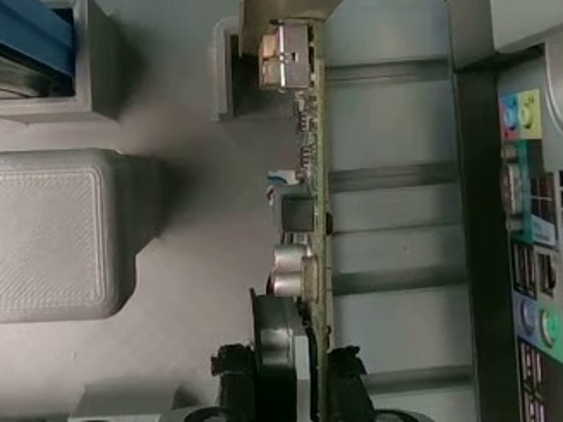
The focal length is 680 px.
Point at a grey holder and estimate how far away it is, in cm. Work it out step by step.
Location: (52, 223)
Edges: (53, 151), (60, 320)
Apparent size = √((60 - 53)² + (320 - 151)²) = 169 px
Physical size ≈ 2.9 cm
Depth = focal length × physical size / apparent size = 680 × 2.9 / 169 = 11.7 cm
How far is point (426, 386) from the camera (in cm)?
26.0
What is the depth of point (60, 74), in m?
0.208
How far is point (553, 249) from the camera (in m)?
0.207
